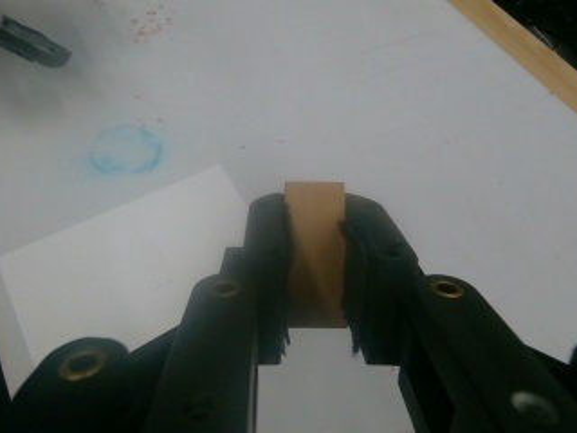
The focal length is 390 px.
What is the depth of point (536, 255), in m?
0.283
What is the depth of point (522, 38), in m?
0.457
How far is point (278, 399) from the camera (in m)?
0.211
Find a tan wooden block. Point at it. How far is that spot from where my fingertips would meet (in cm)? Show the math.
Where the fingertips would meet: pixel (311, 239), depth ≈ 11.2 cm
Tan wooden block: pixel (314, 258), depth ≈ 9.6 cm
Ahead = object depth - fingertip depth = 9.6 - 11.2 = -1.6 cm
Right of the fingertips ≈ 0.0 cm
Down from the fingertips ≈ 0.4 cm
Total distance = √(ahead² + right² + down²) = √((-1.6)² + 0.0² + 0.4²) = 1.6 cm
